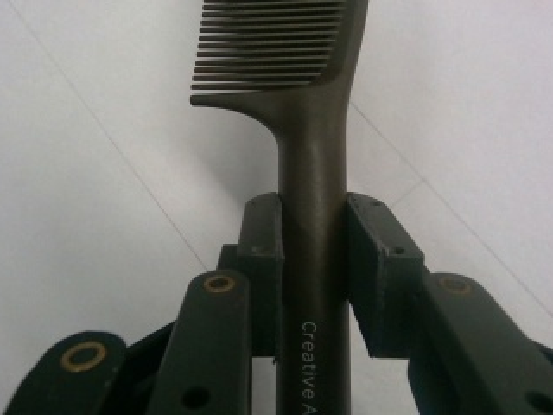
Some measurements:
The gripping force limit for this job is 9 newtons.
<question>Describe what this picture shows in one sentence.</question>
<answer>A dark comb with lettering on its handle is held between the two black jaws of a gripper above a pale surface with thin lines.</answer>
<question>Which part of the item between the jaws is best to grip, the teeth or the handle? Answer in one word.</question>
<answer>Handle</answer>
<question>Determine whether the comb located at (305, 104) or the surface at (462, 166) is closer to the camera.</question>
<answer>The comb located at (305, 104)</answer>
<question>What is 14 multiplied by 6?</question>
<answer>14 multiplied by 6 is 84.</answer>
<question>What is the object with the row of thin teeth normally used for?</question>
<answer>It is normally used for detangling and styling hair.</answer>
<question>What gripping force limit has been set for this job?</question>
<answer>The gripping force limit is 9 newtons.</answer>
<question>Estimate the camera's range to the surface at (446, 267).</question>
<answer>14.7 centimetres</answer>
